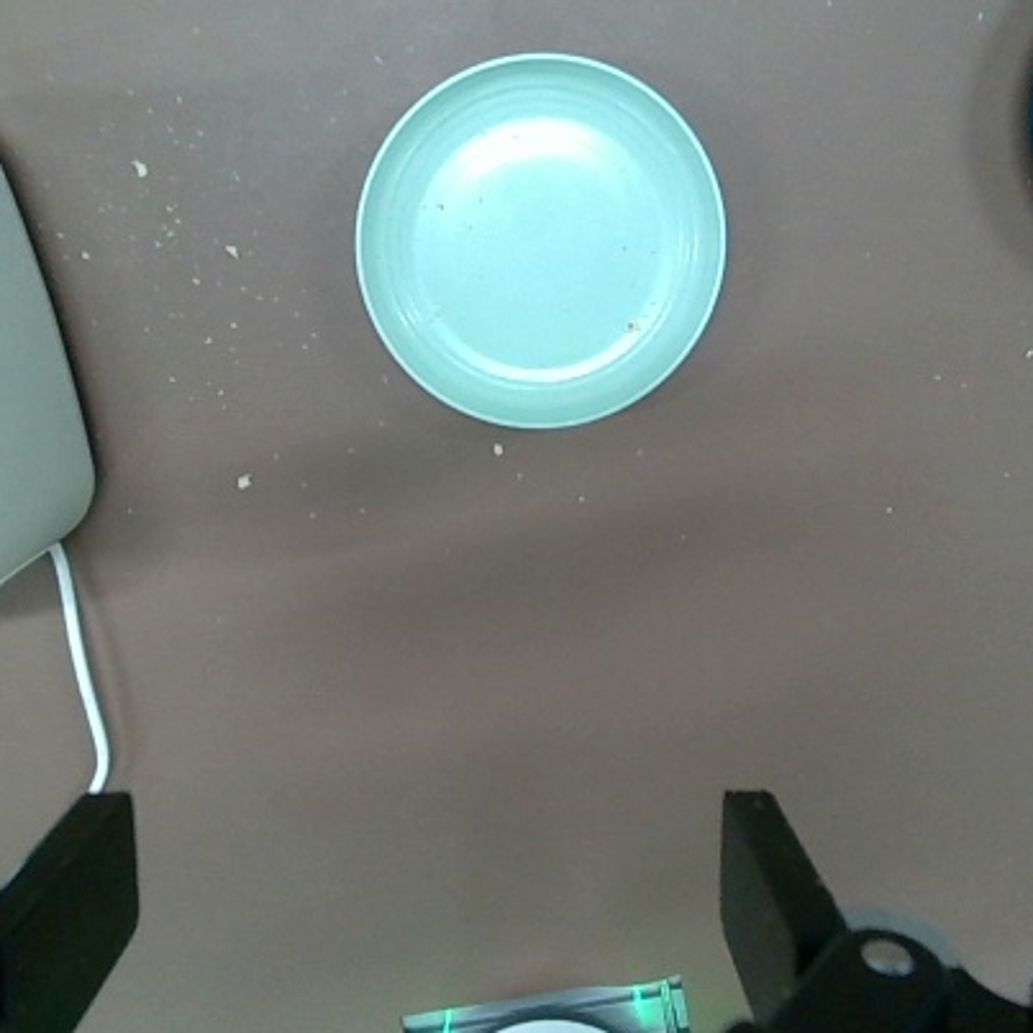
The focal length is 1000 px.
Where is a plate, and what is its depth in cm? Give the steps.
Position in the image: (542, 221)
Edges: (540, 55), (540, 426)
Size in pixels = 426 - 55 = 371 px
True size ≈ 19.8 cm
Depth = focal length · true size / size in pixels = 1000 · 19.8 / 371 = 53.4 cm
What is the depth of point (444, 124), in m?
0.528
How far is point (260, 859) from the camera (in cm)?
65.0
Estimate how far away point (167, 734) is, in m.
0.628
